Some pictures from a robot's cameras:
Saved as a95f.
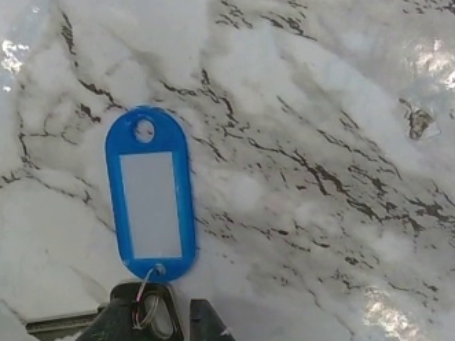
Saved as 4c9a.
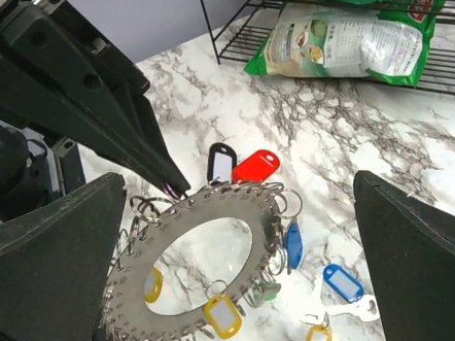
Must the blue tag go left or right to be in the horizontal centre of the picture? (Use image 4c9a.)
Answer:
Left.
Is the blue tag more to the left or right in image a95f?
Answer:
Left.
